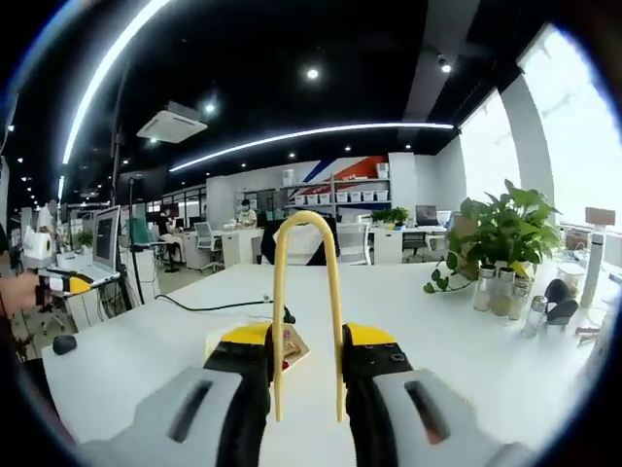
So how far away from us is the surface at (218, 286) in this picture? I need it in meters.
0.780 m
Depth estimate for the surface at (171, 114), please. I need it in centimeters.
197.0 cm
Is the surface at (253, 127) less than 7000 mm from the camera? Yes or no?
yes
